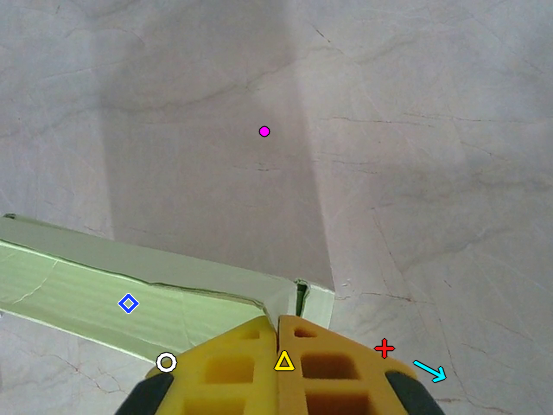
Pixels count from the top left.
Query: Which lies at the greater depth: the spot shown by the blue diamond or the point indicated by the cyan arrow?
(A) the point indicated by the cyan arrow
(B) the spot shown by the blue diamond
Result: (A) the point indicated by the cyan arrow
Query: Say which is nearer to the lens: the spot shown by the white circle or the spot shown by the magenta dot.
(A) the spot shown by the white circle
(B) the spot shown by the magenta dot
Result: (A) the spot shown by the white circle
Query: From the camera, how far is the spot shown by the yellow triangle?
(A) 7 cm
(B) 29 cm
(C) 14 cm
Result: (A) 7 cm
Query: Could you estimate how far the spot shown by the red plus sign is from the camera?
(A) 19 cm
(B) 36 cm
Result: (A) 19 cm
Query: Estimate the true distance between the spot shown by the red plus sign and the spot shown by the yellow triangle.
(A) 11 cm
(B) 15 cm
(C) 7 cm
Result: (B) 15 cm
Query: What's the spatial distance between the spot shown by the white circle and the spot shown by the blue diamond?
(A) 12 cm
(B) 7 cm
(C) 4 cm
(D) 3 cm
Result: (B) 7 cm
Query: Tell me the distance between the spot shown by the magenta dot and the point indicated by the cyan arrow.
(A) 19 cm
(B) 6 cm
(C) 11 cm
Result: (A) 19 cm
